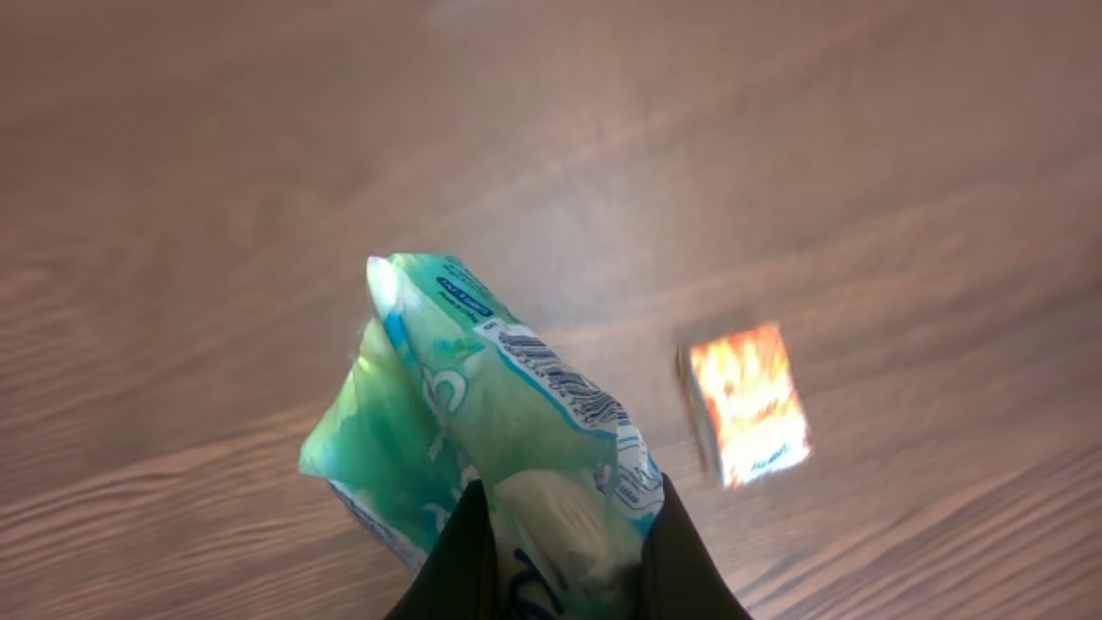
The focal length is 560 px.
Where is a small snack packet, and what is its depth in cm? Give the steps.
Location: (736, 378)
Endpoints: (724, 335), (766, 472)
Size in pixels = sqrt((766 - 724)**2 + (472 - 335)**2) = 143 px
Real size ~ 7.6 cm
Distance = focal length * real size / size in pixels = 560 * 7.6 / 143 = 29.8 cm
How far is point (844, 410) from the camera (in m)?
0.327
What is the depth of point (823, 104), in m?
0.347
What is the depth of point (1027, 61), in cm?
35.9
